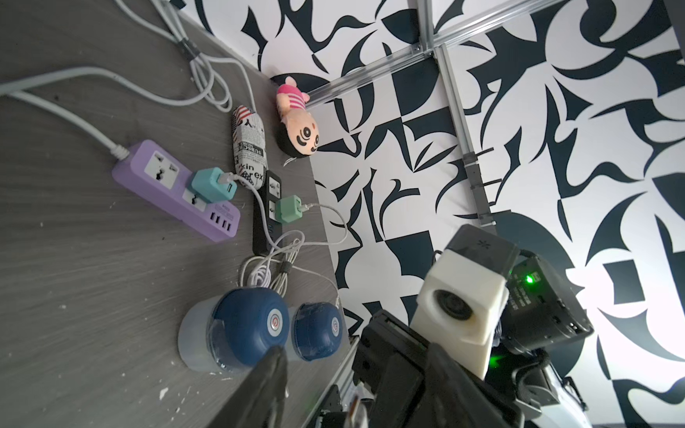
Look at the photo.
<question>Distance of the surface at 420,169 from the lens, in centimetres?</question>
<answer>77.7 cm</answer>
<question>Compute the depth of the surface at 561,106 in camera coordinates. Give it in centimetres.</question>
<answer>65.4 cm</answer>
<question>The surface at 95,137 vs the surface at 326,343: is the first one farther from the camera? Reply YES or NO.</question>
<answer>NO</answer>
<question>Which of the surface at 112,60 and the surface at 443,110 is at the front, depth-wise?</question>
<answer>The surface at 112,60</answer>
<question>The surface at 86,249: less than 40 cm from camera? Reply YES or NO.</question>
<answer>YES</answer>
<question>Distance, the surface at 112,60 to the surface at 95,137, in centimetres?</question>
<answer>10.8 cm</answer>
